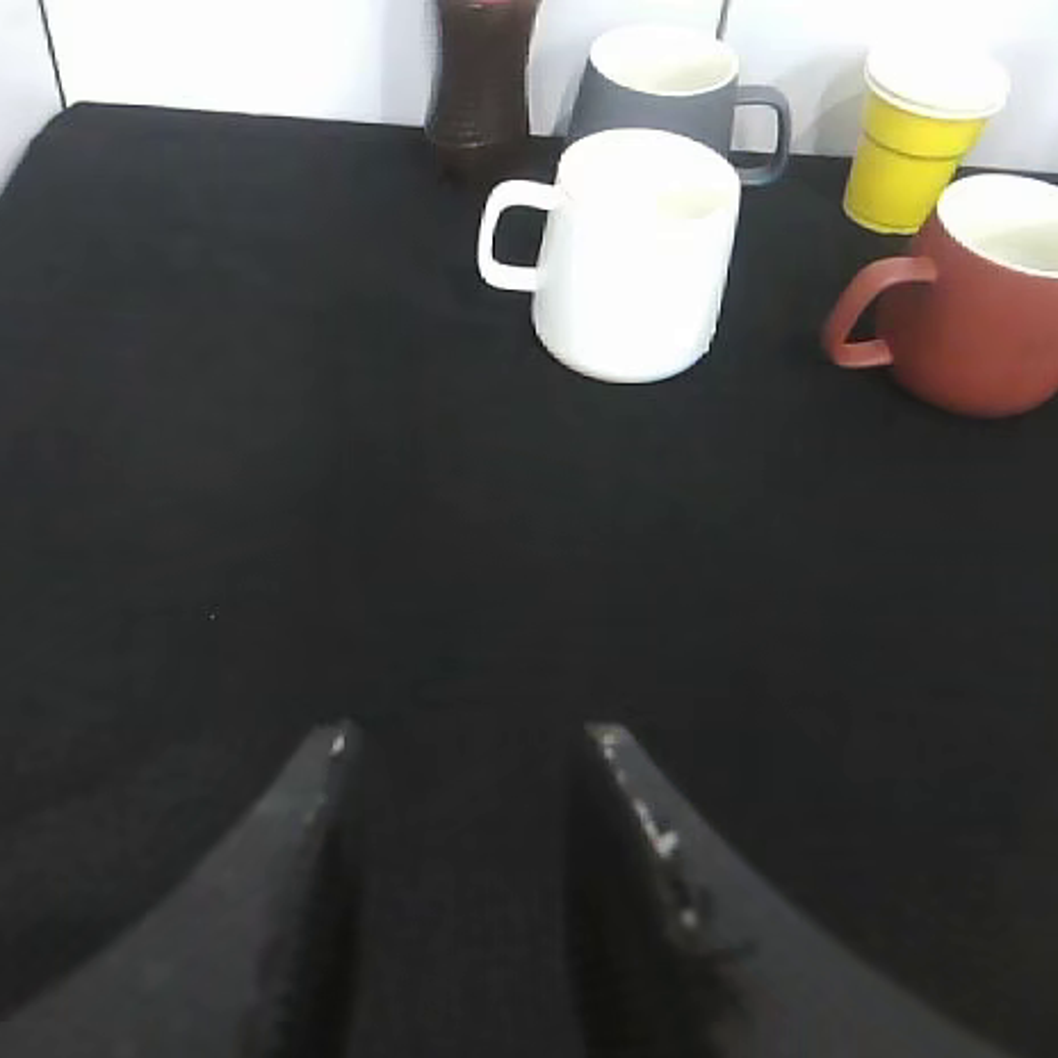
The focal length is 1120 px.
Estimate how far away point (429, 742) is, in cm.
37.0
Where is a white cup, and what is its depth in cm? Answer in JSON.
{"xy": [628, 283], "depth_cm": 47.5}
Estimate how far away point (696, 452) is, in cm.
47.7
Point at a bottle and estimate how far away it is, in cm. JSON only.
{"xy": [475, 126], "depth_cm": 59.9}
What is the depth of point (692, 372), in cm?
51.6
